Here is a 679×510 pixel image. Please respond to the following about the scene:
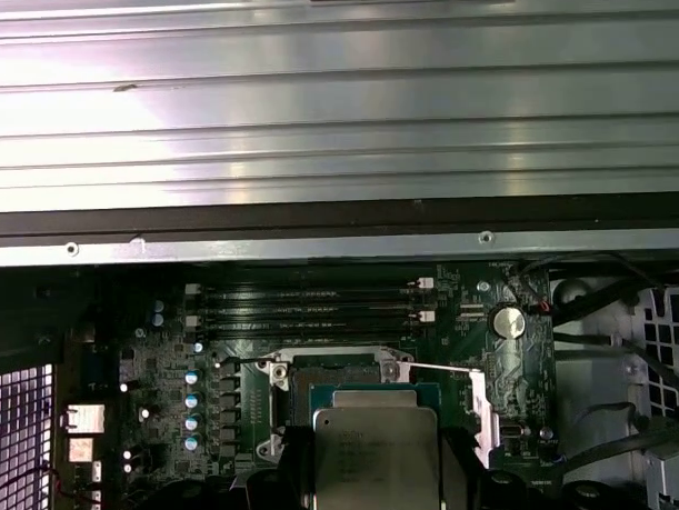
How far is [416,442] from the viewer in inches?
5.83

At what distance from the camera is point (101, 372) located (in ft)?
0.945

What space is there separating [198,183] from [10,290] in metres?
0.160

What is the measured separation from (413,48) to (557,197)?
233 millimetres

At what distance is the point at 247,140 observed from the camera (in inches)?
13.02

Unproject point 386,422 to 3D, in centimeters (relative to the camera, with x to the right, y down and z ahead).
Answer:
(1.6, 5.7, 14.9)

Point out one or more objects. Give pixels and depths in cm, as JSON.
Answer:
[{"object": "case wall", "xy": [343, 246], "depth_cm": 14.4}, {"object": "cpu", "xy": [376, 463], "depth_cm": 15.0}]

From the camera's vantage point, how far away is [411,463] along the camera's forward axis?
148 millimetres

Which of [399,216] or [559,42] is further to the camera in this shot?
[559,42]

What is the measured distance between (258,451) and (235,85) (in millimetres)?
262

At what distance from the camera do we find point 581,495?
0.099 meters

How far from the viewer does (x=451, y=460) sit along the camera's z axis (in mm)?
132

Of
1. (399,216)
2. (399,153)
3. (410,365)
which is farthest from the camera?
(399,153)

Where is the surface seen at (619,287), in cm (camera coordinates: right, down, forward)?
(18.6, 2.1, 29.0)

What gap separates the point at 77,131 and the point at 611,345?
41.8 centimetres

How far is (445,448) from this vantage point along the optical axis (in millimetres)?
140

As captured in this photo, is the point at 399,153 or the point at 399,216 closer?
the point at 399,216

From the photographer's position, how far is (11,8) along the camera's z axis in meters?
0.349
